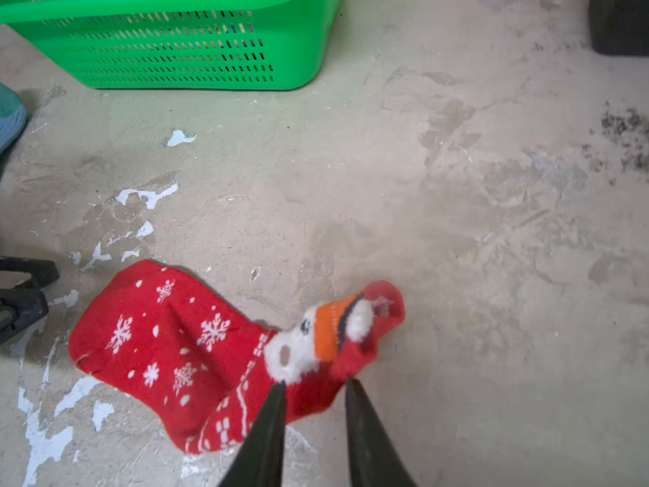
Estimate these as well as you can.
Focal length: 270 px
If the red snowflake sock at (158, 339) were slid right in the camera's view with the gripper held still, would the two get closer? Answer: yes
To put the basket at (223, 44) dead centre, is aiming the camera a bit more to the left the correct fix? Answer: yes
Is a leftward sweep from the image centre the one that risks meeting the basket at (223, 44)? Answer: yes
